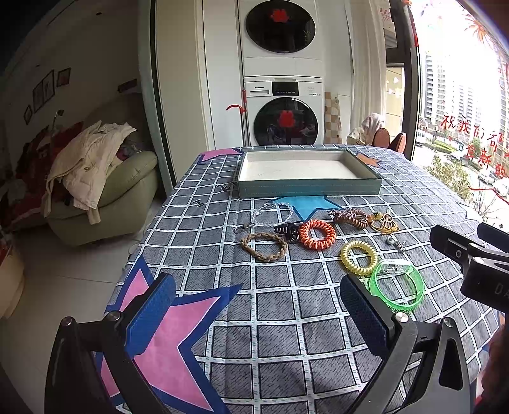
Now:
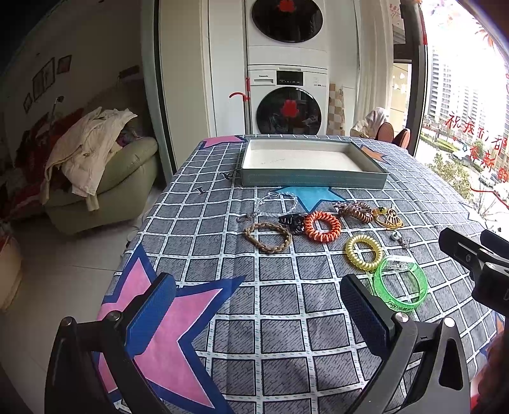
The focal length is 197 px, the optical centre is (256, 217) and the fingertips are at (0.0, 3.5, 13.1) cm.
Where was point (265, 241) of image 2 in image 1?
[261, 251]
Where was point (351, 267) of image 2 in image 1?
[346, 273]
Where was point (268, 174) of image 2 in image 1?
[264, 186]
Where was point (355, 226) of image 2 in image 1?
[350, 232]
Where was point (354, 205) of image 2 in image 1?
[349, 212]
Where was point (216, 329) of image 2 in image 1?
[215, 335]
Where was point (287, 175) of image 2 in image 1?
[283, 185]
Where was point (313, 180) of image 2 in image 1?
[309, 189]
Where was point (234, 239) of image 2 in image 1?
[232, 249]
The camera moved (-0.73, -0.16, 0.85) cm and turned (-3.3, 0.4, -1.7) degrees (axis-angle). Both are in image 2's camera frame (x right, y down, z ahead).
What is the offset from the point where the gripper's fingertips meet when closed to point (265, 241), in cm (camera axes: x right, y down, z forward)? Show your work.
Match in image 1: (261, 251)
Lens distortion: small
Corrected for the turn = (261, 251) rotated by (3.3, -0.4, 1.7) degrees = (259, 240)
Shift in x = 259 − 265 = -6 px, too small to triangulate
Estimated depth ≈ 24.8 cm
Right of the camera = (x − centre x) × depth / focal length = (265 − 256) × 24.8 / 197 = 1.1 cm
Down from the camera = (y − centre y) × depth / focal length = (241 − 217) × 24.8 / 197 = 3.0 cm
Offset = (right, down, depth) − fingertips = (1.1, 3.0, 24.8) − (0.0, 3.5, 13.1) = (1.1, -0.5, 11.7) cm
Between the fingers? no
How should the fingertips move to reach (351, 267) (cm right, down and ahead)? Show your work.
Match in image 1: (346, 273)
Lens distortion: too large to triangulate
Estimated depth ≈ 20.7 cm
Right of the camera ≈ 11.1 cm
Down from the camera ≈ 5.8 cm
Offset = (right, down, depth) − fingertips = (11.1, 5.8, 20.7) − (0.0, 3.5, 13.1) = (11.1, 2.3, 7.6) cm
Between the fingers? no
